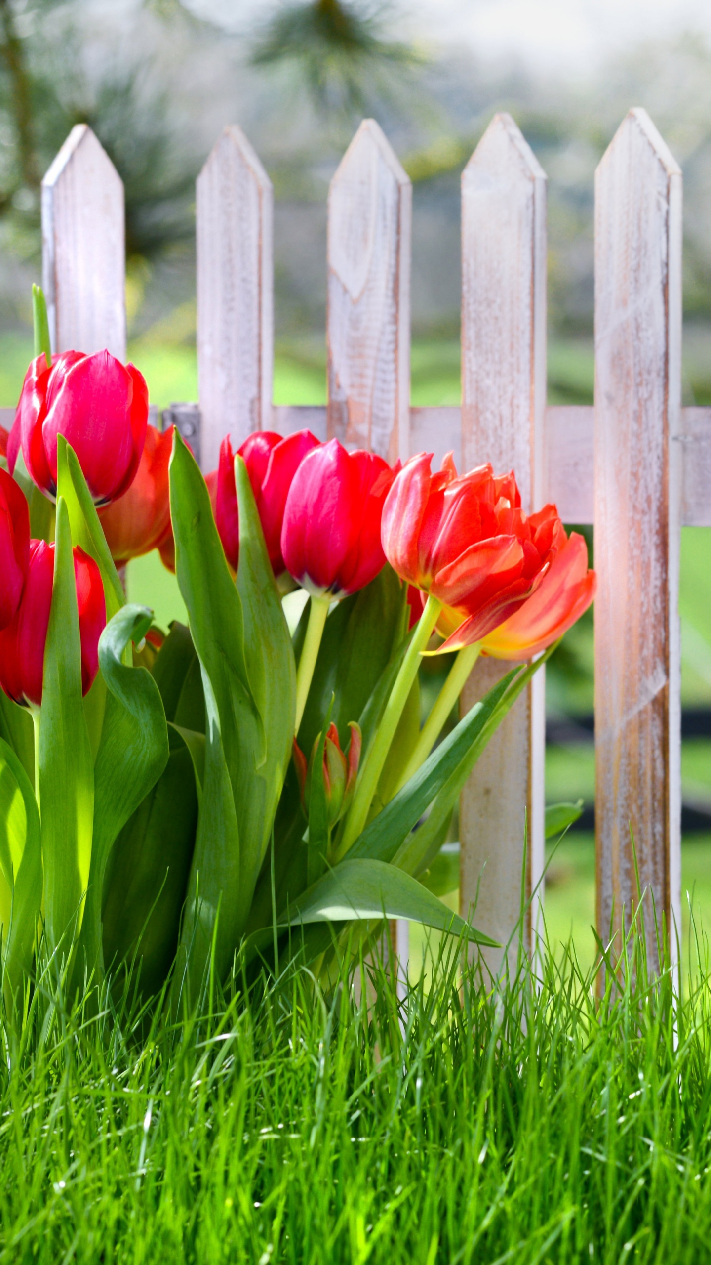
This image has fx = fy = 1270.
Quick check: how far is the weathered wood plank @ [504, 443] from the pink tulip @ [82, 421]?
Best guess: 38.0 cm.
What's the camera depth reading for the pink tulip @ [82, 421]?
60.1 cm or so.
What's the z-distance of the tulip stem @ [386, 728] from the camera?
Roughly 64.8 cm from the viewpoint.
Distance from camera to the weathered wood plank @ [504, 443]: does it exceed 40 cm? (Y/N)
Y
